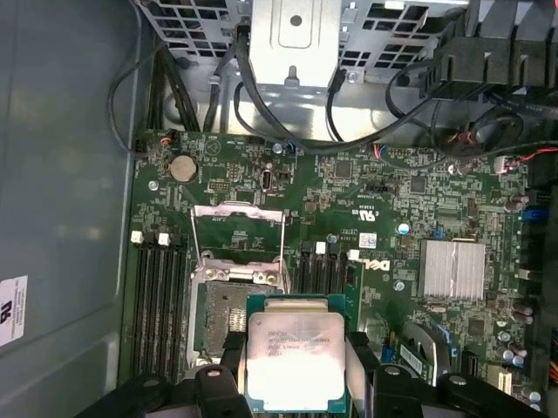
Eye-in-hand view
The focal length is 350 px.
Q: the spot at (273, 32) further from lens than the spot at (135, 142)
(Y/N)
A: N
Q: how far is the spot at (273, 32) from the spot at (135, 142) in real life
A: 13.5 cm
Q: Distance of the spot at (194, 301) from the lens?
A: 26.4 cm
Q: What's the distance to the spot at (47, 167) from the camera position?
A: 17.2 cm
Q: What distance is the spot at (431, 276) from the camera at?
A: 25.3 cm
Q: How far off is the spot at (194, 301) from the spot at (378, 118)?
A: 20.6 cm
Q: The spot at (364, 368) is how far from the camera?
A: 11.6 cm
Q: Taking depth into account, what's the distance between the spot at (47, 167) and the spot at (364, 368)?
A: 17.2 cm
